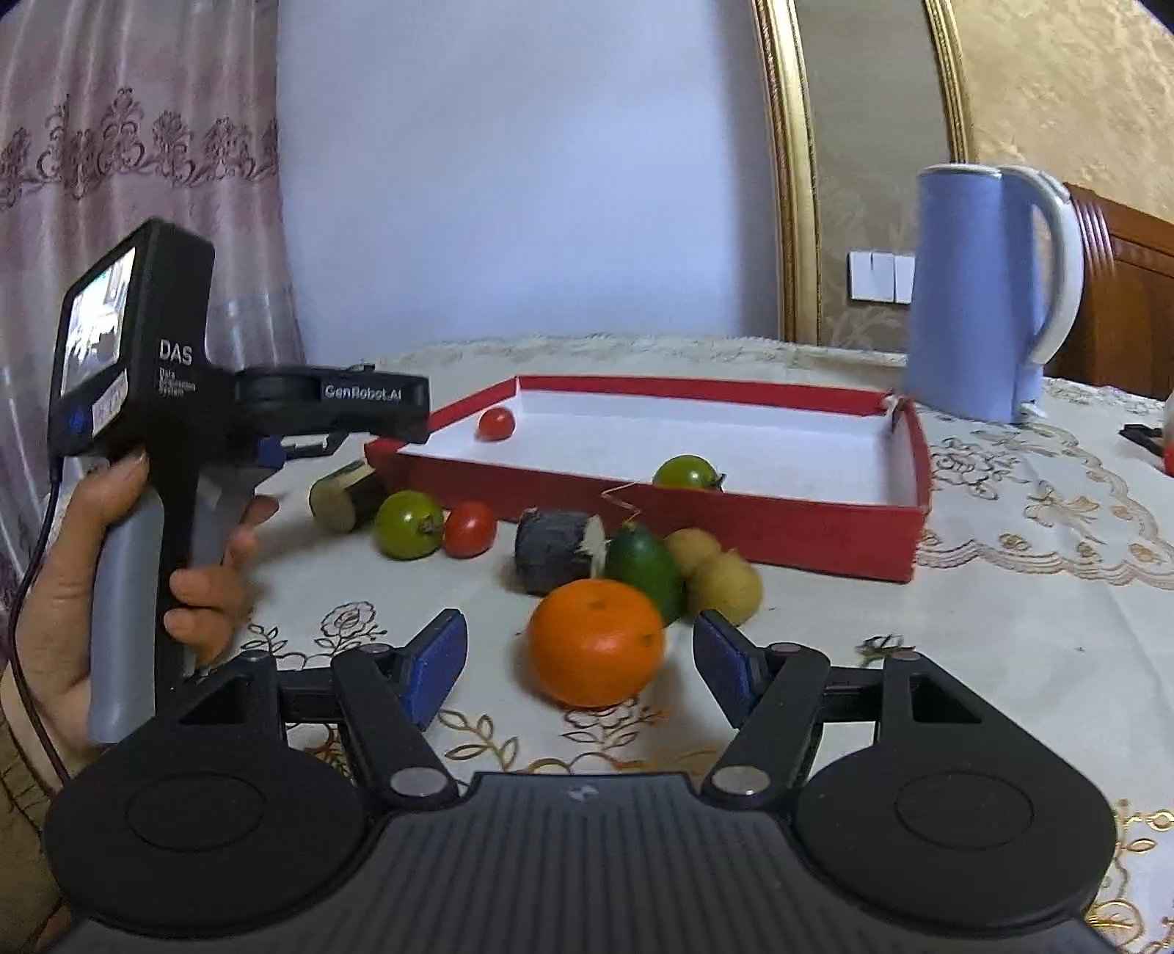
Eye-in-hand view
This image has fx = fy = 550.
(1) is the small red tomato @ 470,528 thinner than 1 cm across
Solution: no
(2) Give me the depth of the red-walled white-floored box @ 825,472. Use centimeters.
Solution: 31 cm
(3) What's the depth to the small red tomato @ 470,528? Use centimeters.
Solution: 26 cm
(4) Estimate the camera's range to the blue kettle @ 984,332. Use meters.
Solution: 0.36 m
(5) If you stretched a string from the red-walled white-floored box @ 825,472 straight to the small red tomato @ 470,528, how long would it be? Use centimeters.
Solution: 21 cm
